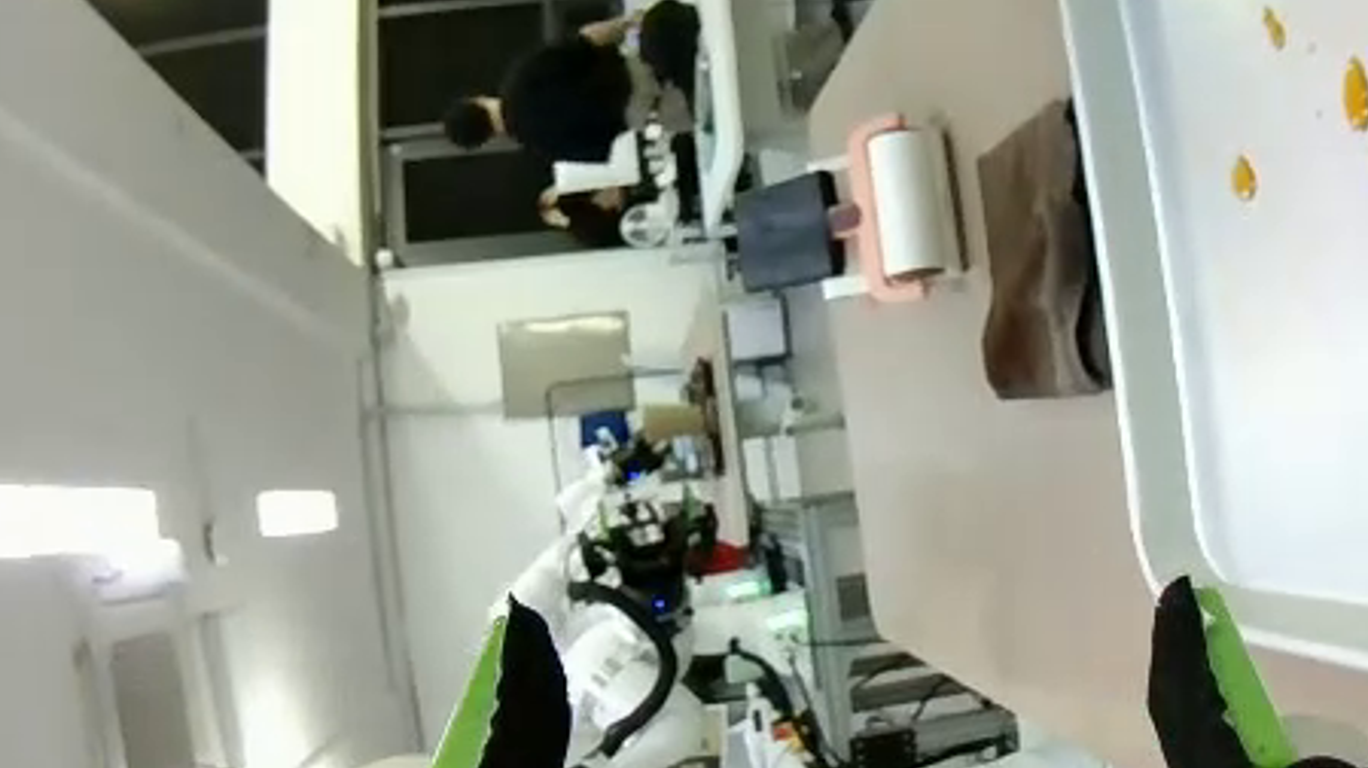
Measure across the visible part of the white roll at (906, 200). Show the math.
Real size ≈ 10.7 cm
Edge pixels: (894, 131), (919, 275)
Size in the image = √((919 - 894)² + (275 - 131)²) = 146 px
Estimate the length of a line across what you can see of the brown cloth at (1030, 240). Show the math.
Real size ≈ 15.8 cm
Edge pixels: (1017, 131), (1050, 394)
Size in the image = √((1050 - 1017)² + (394 - 131)²) = 265 px
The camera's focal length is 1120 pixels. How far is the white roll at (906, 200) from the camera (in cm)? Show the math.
Depth = focal length × real size / size in the image = 1120 × 10.7 / 146 = 82.1 cm
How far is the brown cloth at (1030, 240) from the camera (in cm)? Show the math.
Depth = focal length × real size / size in the image = 1120 × 15.8 / 265 = 66.8 cm
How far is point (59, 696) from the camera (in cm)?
220.6
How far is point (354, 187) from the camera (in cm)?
575.1
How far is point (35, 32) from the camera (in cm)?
250.0
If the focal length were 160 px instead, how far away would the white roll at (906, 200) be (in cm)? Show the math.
Depth = focal length × real size / size in the image = 160 × 10.7 / 146 = 11.7 cm
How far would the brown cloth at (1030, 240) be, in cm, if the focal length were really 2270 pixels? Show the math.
Depth = focal length × real size / size in the image = 2270 × 15.8 / 265 = 135.3 cm
